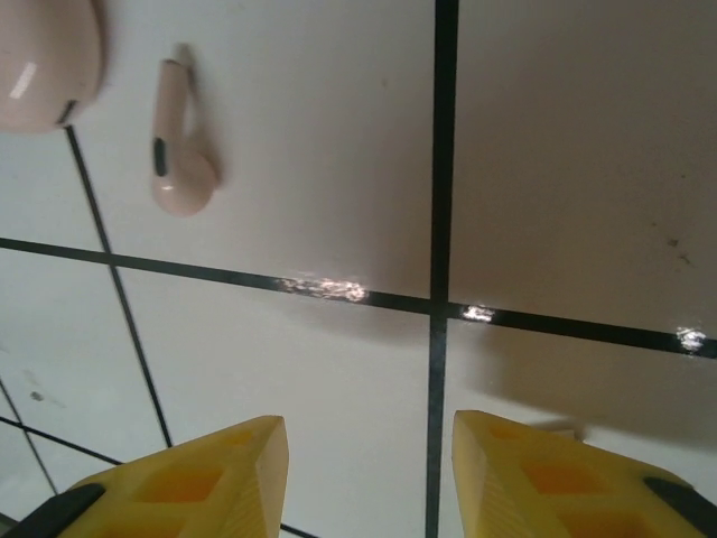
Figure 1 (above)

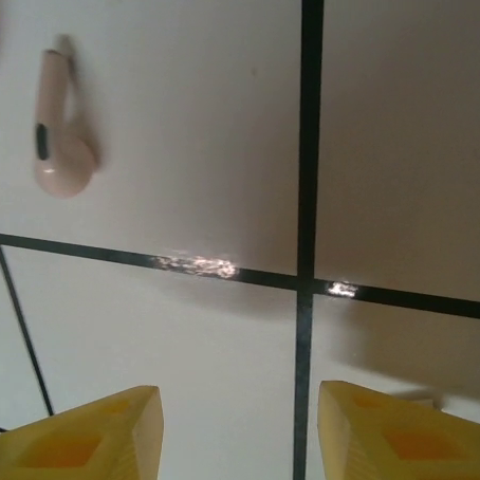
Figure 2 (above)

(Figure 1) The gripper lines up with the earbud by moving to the left.
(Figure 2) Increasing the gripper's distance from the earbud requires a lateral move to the right.
